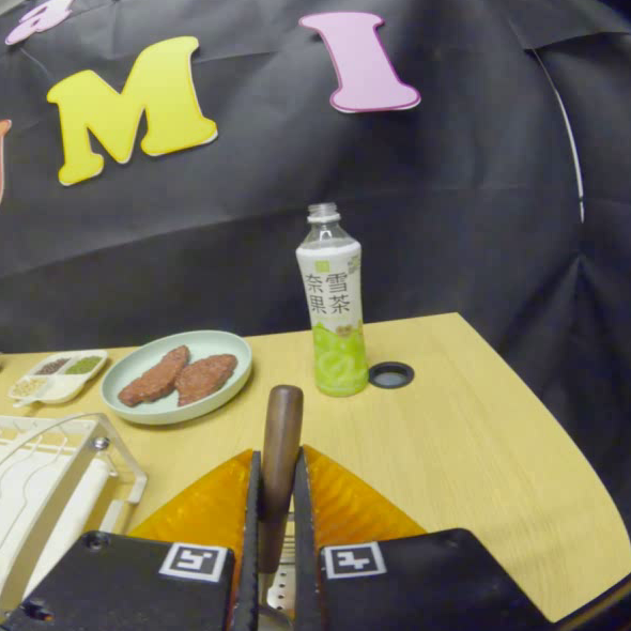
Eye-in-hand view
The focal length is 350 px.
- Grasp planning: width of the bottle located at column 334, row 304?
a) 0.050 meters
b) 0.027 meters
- a
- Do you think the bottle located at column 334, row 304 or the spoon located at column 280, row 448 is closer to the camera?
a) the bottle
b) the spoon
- b
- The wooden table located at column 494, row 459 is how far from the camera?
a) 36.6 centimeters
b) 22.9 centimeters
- b
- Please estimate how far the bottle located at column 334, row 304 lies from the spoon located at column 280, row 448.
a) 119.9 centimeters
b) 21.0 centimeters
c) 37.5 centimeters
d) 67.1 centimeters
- b
